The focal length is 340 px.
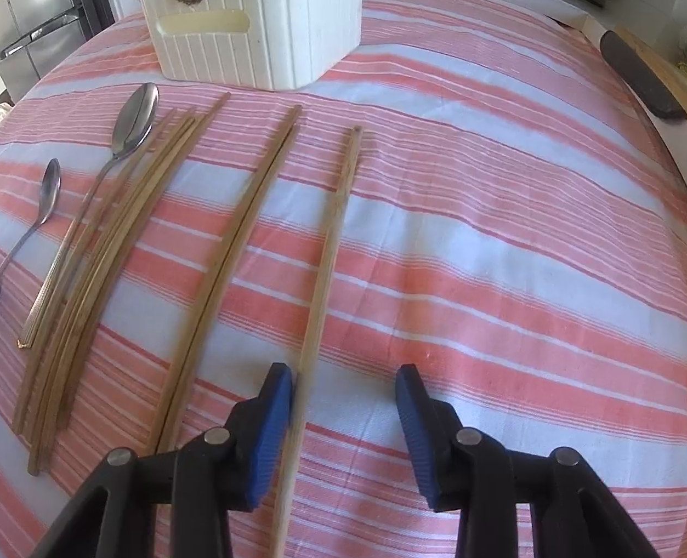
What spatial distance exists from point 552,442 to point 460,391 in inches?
1.98

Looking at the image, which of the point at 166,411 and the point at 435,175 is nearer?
the point at 166,411

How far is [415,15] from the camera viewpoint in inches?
11.95

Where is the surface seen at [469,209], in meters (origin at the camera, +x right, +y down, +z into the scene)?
(0.065, -0.036, 0.163)

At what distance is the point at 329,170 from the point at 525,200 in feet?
0.367

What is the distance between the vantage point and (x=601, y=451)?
0.344 feet

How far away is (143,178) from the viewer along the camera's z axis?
17.0cm

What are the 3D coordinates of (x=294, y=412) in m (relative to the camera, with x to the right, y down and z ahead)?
(-0.018, 0.050, 0.118)

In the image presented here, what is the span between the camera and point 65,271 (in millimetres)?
143

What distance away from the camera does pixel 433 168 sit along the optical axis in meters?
0.176

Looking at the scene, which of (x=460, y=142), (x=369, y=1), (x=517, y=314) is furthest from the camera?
(x=369, y=1)

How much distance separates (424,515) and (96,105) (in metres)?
0.385

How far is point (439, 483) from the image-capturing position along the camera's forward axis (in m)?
0.060

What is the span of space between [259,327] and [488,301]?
0.099 m

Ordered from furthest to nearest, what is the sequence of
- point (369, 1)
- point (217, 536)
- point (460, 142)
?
point (369, 1), point (460, 142), point (217, 536)

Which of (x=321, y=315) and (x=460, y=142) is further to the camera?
(x=460, y=142)

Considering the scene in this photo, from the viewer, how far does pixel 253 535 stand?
0.094 metres

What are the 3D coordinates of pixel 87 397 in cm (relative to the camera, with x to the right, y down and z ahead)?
(-11.7, 5.4, 11.4)

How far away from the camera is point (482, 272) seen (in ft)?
0.479

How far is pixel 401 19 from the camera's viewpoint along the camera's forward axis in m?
0.291

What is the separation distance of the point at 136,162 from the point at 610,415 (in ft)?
1.002

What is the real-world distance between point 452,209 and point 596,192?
120 millimetres

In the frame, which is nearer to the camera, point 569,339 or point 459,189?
point 569,339
